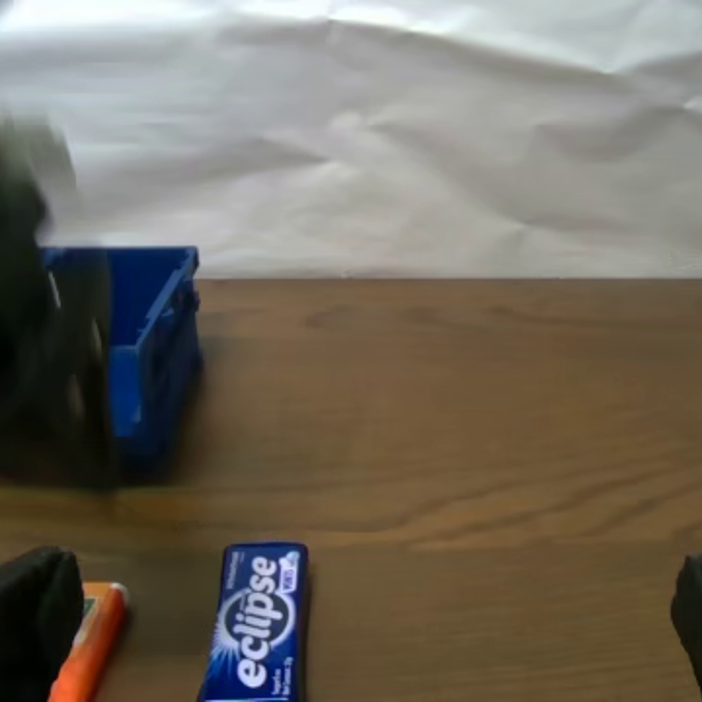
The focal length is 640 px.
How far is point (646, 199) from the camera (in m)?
0.61
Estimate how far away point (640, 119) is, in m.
0.56
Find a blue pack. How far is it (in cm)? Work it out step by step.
Location: (256, 671)
Edges: (216, 620), (302, 624)
Size in pixels = √((302 − 216)² + (624 − 620)²) = 86 px
Actual size ≈ 3.5 cm
Distance = focal length × actual size / size in pixels = 640 × 3.5 / 86 = 26.0 cm
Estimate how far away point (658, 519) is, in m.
0.35
